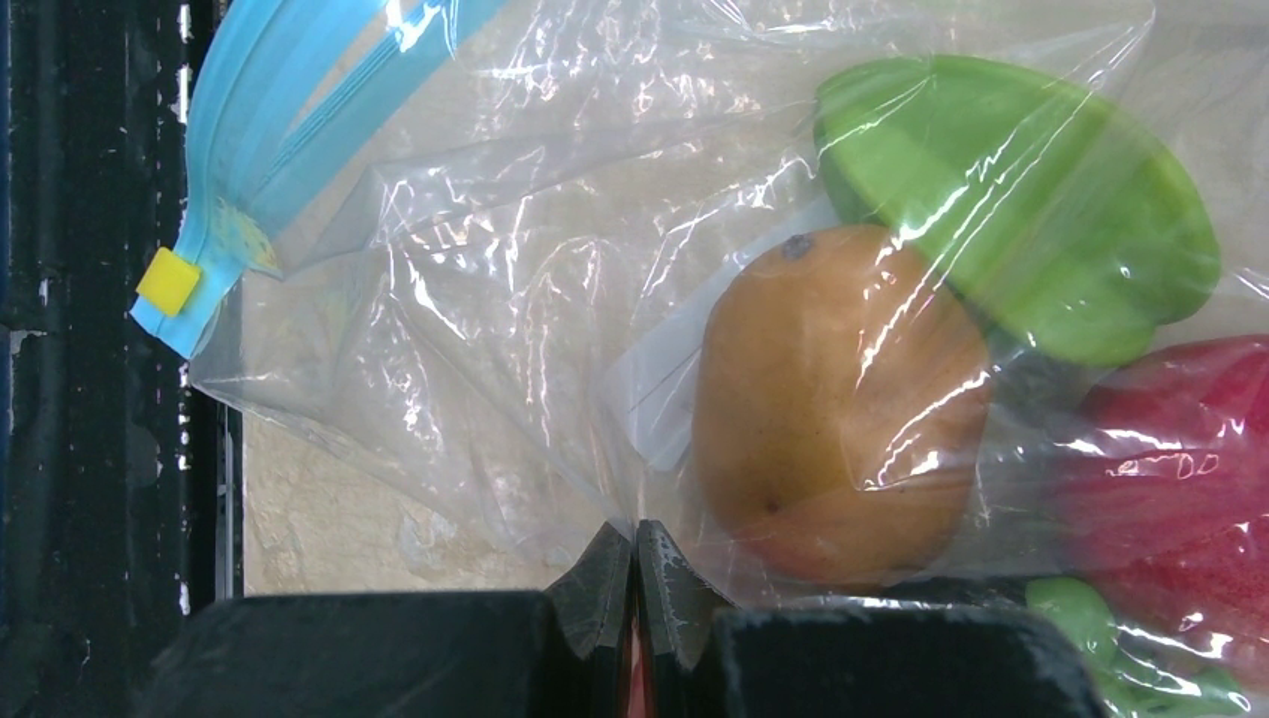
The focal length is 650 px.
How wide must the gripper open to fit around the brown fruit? about 5.7 centimeters
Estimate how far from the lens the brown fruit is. about 12.4 centimeters
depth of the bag about 13.1 centimeters
